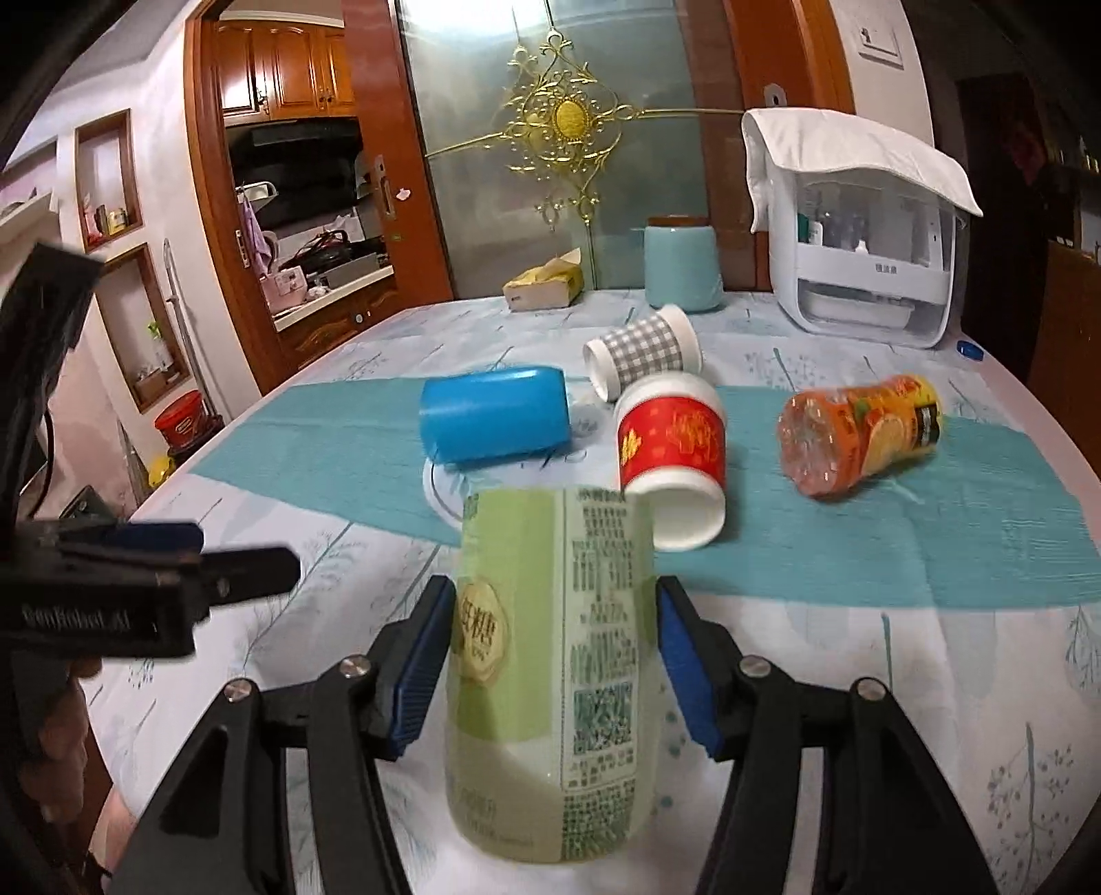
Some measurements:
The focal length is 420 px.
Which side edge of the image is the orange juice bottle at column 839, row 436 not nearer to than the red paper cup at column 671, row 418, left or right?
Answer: left
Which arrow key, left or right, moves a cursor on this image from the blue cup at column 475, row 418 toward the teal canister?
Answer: right
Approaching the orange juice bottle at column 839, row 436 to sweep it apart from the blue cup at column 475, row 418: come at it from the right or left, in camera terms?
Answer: left
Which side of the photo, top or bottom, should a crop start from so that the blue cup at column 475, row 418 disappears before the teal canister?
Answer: bottom
